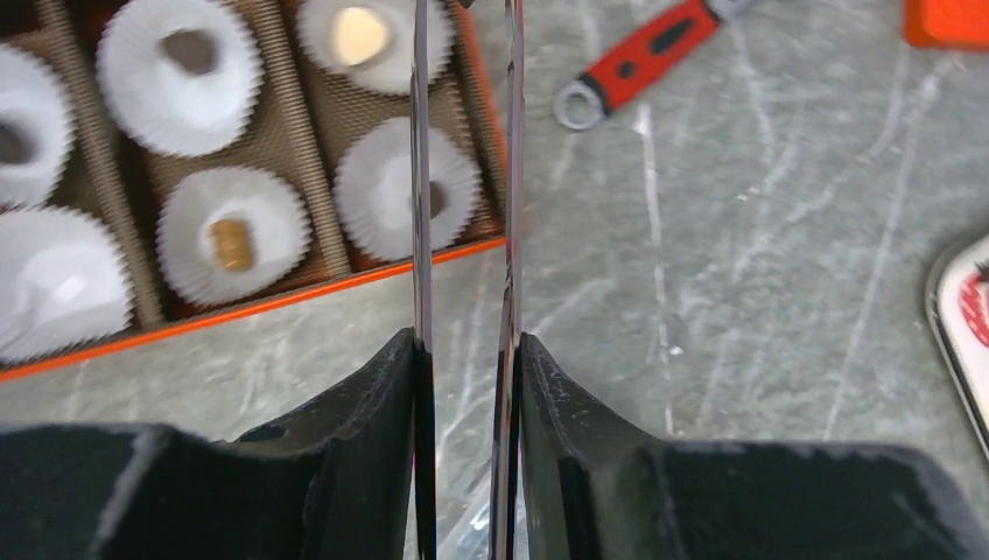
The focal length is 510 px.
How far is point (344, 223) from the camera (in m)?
0.30
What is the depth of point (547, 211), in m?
0.34
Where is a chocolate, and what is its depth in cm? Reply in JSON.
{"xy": [190, 49], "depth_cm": 29.1}
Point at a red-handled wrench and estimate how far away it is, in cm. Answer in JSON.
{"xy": [637, 63], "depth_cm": 33.3}
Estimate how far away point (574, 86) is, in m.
0.33
